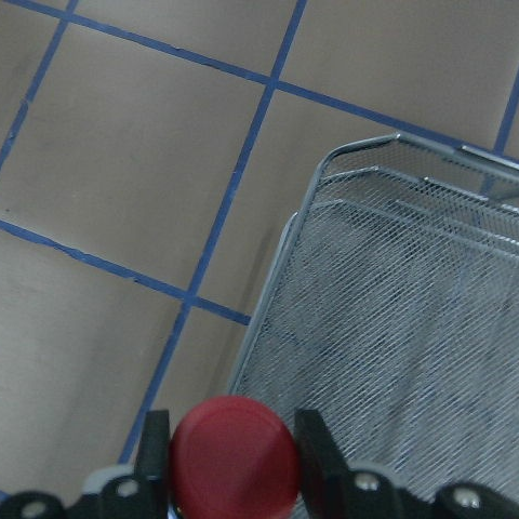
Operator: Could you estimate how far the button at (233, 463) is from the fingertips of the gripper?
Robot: 22 mm
